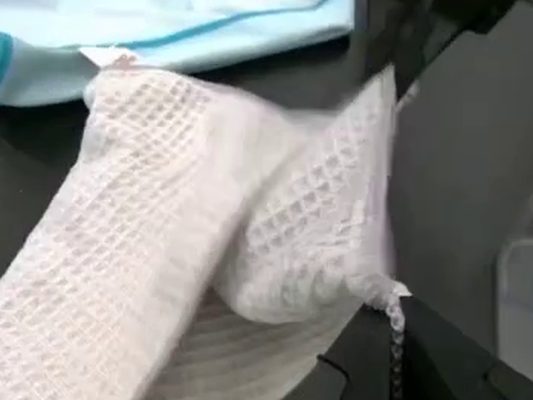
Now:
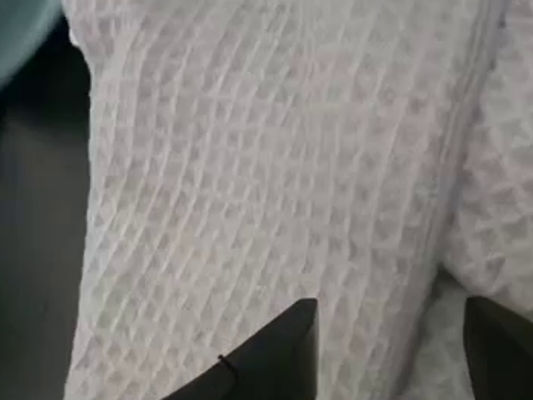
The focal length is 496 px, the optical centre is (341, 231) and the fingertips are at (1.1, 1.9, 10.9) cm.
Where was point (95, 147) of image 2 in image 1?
[59, 198]
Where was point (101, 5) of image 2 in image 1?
[113, 131]
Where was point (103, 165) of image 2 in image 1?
[58, 210]
